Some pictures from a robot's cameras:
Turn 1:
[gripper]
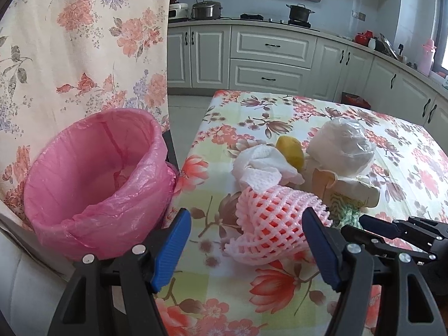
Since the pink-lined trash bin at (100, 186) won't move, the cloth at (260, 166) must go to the left in the image to meet it.
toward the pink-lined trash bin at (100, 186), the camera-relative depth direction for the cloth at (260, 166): farther
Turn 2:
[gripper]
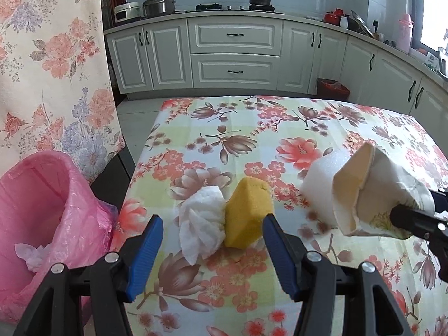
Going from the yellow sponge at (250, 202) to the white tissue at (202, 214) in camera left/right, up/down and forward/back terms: 41 mm to the left, 15 mm down and 25 mm forward.
